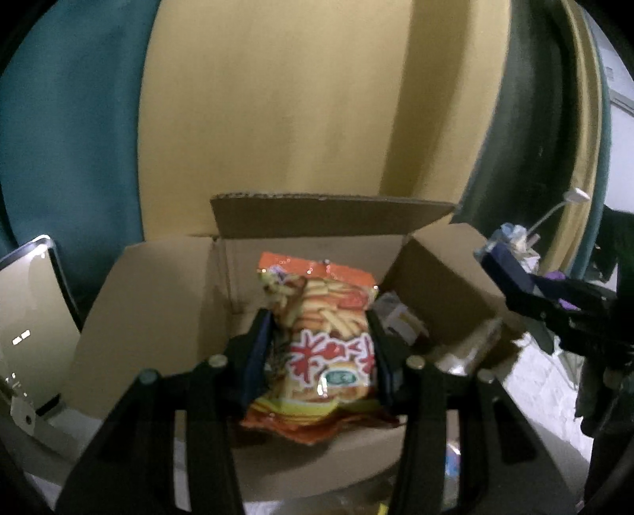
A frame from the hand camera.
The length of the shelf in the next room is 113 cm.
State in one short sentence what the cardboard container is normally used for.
It is used for storing or shipping goods.
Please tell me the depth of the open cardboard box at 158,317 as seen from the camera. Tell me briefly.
Close to 0.152 meters.
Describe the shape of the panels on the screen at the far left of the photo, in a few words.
Flat with rounded corners
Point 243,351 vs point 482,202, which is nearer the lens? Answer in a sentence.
Point 243,351 is closer.
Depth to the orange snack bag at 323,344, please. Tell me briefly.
0.085 meters, roughly.
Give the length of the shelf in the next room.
113 cm
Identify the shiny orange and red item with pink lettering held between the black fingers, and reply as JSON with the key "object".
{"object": "snack bag"}
